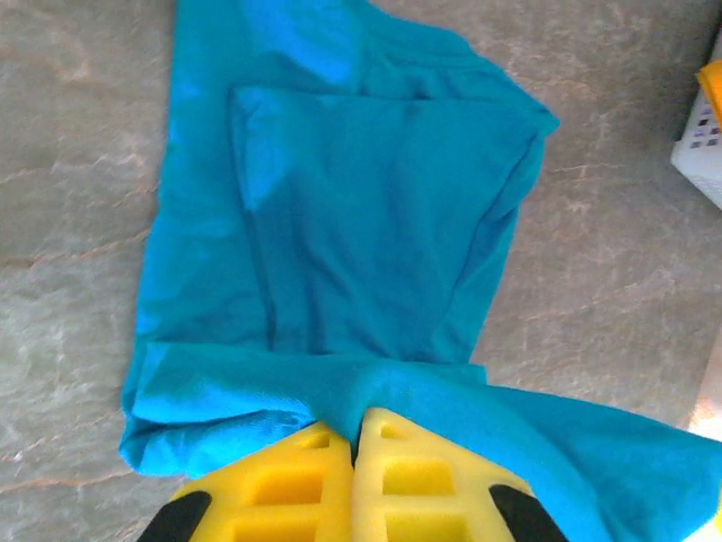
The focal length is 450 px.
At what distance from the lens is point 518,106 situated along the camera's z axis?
275 millimetres

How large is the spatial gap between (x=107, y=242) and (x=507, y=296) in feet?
0.88

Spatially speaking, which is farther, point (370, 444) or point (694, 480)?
point (694, 480)

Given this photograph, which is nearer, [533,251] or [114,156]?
[114,156]

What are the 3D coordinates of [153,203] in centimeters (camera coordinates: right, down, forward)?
(-9.2, -3.1, 20.2)

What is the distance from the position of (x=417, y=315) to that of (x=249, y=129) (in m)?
0.15

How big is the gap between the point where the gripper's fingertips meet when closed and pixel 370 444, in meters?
0.02

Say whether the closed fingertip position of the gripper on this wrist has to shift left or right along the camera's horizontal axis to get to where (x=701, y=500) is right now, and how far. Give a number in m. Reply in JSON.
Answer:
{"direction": "right", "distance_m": 0.132}

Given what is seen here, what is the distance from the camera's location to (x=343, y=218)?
0.780 feet

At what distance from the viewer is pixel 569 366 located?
15.67 inches

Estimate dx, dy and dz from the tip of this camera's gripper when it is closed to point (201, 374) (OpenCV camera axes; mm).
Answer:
(-63, 6, 83)

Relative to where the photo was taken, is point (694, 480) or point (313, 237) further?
point (313, 237)

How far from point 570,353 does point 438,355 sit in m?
0.17

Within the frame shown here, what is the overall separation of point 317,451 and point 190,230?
0.16m

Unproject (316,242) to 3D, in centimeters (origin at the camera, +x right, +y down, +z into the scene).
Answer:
(-2.1, -1.6, 23.4)

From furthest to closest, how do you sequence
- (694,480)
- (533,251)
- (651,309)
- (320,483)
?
(651,309)
(533,251)
(694,480)
(320,483)

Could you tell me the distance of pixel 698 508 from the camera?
170mm

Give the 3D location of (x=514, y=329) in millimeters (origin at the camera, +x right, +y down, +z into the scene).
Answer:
(126, 45, 350)

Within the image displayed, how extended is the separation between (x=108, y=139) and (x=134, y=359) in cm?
10.0

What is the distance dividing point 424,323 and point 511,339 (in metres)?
0.11

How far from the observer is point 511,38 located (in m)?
0.29

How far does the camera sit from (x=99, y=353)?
0.665 feet

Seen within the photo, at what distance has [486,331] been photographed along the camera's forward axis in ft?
1.09

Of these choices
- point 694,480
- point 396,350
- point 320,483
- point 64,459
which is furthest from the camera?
point 396,350

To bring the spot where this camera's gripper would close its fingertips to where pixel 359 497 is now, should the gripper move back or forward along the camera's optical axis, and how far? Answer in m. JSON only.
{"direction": "back", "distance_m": 0.033}

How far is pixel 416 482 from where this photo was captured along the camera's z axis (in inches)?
2.85

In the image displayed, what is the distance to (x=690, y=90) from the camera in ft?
1.36
